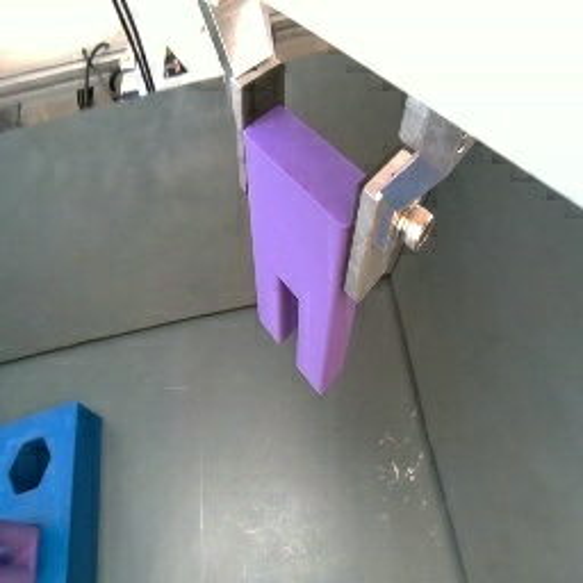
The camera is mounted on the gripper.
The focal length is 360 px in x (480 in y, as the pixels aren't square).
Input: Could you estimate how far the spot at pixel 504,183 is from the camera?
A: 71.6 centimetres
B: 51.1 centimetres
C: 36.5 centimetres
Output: C
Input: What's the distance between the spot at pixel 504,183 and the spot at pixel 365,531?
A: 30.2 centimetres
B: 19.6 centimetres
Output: A
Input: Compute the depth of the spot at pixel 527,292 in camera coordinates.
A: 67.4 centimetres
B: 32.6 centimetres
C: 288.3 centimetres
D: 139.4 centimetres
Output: B
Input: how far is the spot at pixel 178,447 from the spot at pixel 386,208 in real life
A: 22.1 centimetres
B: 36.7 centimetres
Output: B
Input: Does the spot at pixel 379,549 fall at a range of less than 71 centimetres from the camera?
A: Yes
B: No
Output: A
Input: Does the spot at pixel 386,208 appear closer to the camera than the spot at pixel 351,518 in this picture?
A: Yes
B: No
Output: A
